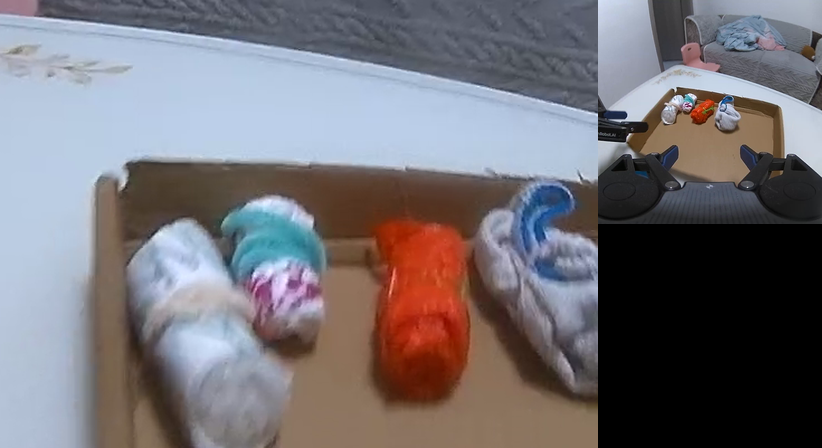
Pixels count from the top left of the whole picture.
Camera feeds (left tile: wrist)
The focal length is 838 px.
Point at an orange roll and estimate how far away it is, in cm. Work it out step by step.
Position in the image: (422, 311)
Edges: (375, 311), (470, 311)
Apparent size = 470 − 375 = 95 px
Real size ≈ 3.5 cm
Distance from the camera = focal length × real size / apparent size = 838 × 3.5 / 95 = 30.9 cm
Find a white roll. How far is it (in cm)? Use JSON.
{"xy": [204, 351], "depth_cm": 26.7}
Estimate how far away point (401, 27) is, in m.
1.159
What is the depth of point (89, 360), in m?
0.315
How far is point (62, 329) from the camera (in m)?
0.326
